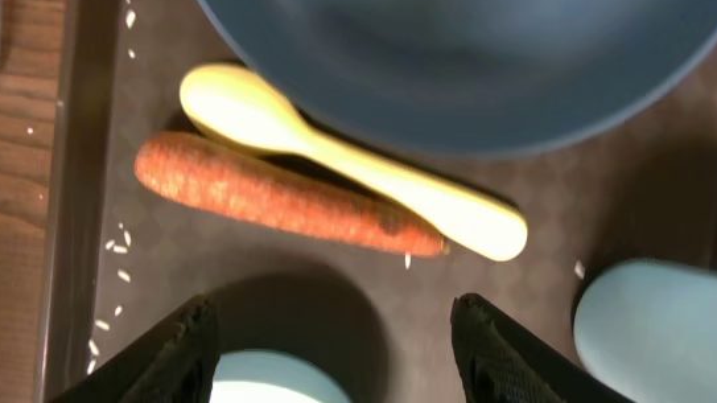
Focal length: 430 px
Report the distance the light blue cup at (664, 312) lies ahead of the fingertips along the gripper's heading.
=> 38 mm.
Along the approach direction, how far must the gripper still advance to reach the pale yellow spoon at (233, 103)?
=> 101 mm.
Gripper needs to face the pale yellow spoon at (233, 103). What's the shift across and up/down?
=> 41 mm to the left and 17 mm up.
Estimate the left/right move needed to align the gripper with the light blue cup at (664, 312).
=> 115 mm to the right.
